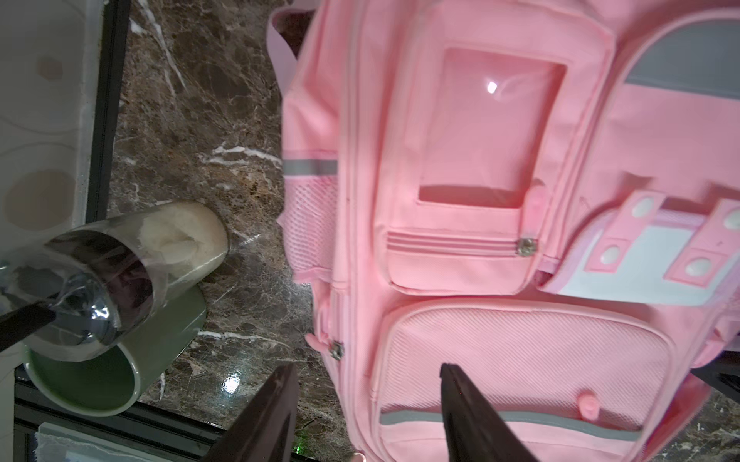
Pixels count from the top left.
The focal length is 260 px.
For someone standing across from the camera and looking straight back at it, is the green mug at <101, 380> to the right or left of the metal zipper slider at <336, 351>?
right
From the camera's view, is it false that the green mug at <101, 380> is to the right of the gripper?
yes
